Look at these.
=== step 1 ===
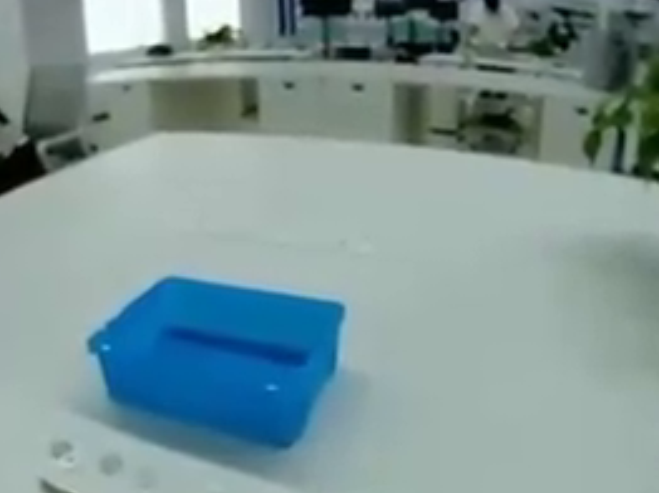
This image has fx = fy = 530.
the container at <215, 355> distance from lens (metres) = 0.427
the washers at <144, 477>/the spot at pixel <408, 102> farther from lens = spot at pixel <408, 102>
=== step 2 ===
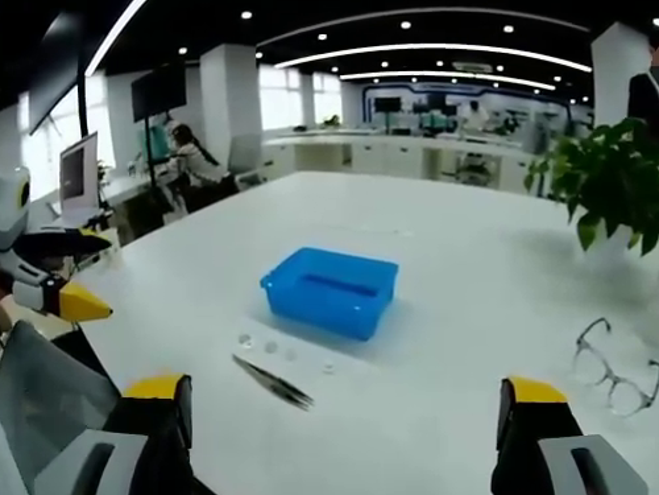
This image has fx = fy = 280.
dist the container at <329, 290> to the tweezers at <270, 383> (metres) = 0.183
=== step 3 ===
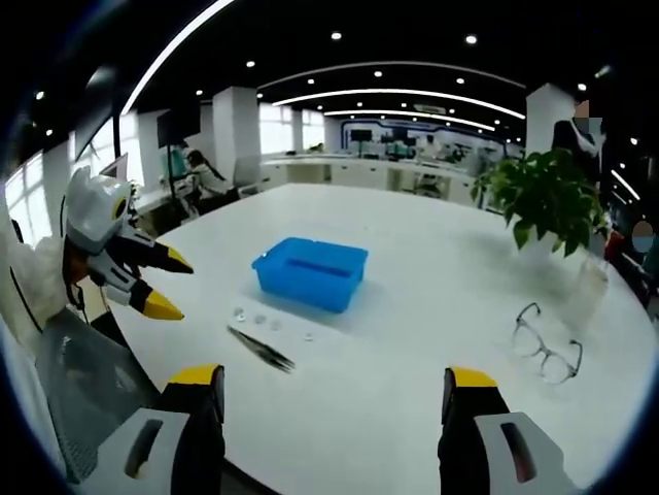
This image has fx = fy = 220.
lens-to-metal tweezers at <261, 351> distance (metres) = 0.256
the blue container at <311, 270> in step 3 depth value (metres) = 0.410
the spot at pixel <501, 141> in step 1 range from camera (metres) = 4.358
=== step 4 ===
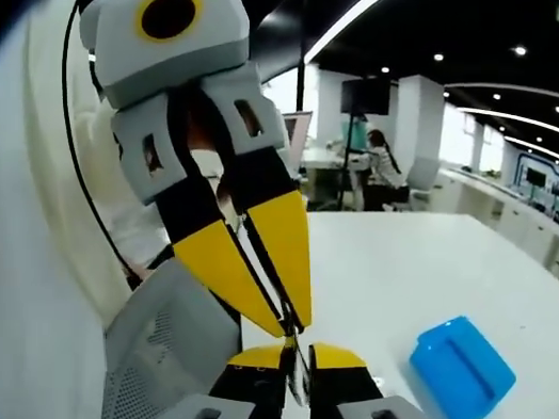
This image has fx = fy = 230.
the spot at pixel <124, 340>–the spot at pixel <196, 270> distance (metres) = 0.163
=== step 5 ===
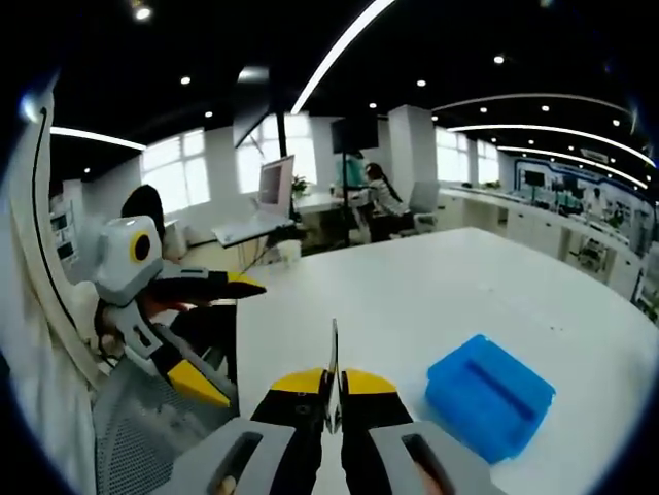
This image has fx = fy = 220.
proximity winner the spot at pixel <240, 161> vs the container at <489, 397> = container at <489, 397>
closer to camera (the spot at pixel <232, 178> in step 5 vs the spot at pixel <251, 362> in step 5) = spot at pixel <251, 362> in step 5
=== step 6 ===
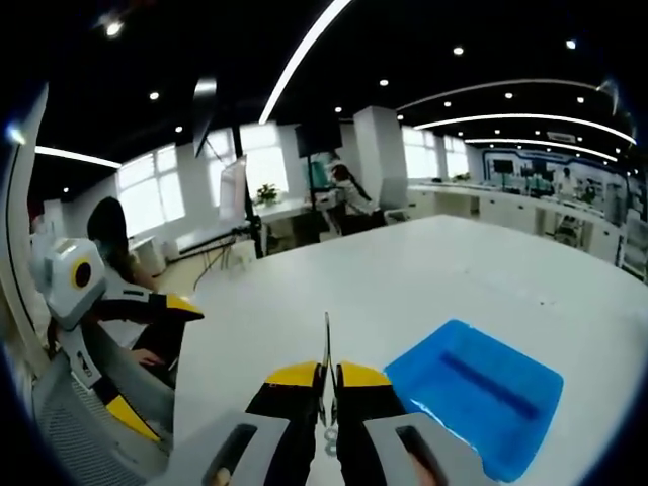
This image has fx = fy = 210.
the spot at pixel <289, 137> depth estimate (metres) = 4.087
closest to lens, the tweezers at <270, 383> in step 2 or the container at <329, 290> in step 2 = tweezers
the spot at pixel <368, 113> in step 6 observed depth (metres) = 3.531
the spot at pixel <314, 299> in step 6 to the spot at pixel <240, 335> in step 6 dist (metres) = 0.155
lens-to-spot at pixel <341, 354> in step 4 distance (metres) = 0.076
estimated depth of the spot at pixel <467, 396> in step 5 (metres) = 0.215
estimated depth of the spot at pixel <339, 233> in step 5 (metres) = 2.761
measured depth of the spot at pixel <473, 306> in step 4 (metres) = 0.322
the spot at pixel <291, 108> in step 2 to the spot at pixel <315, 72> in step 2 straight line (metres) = 1.143
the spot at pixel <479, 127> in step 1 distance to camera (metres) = 4.355
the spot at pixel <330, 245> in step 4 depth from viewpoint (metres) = 0.578
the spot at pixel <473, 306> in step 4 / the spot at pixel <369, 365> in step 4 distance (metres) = 0.307
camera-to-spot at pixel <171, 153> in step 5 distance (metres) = 3.146
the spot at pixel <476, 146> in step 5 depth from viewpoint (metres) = 4.530
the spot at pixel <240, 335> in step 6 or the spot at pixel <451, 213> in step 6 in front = spot at pixel <240, 335> in step 6
